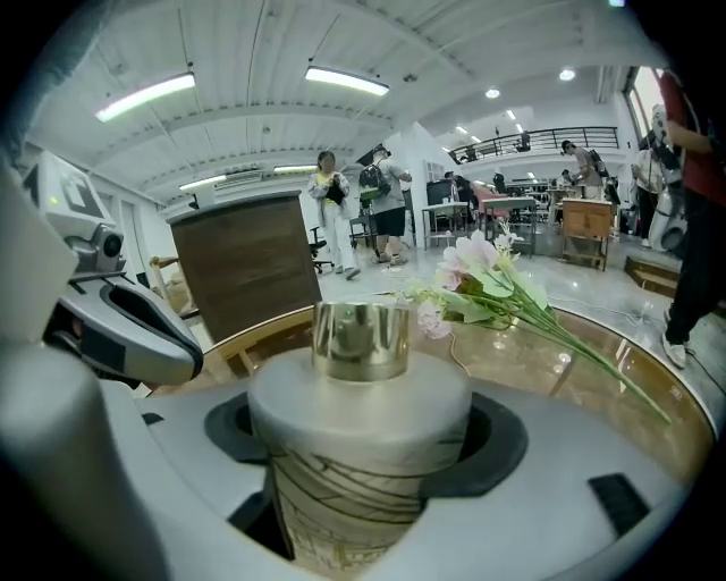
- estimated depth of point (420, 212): 3079mm
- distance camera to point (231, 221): 487mm
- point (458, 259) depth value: 177mm
